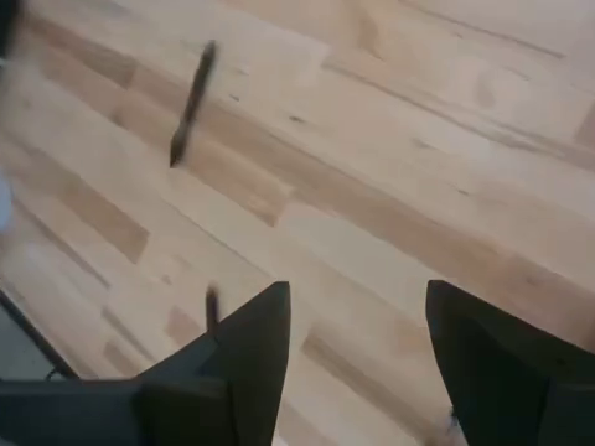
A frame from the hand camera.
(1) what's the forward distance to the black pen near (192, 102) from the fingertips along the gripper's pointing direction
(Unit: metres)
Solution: 0.372 m.
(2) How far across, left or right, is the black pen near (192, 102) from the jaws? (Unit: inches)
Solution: 6.1 in to the left.
